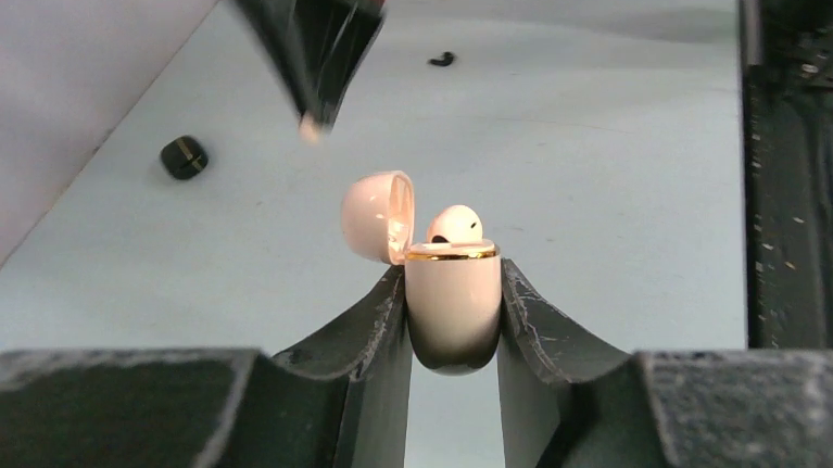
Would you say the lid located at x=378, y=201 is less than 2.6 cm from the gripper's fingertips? nope
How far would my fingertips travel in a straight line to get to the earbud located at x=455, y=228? approx 2.4 cm
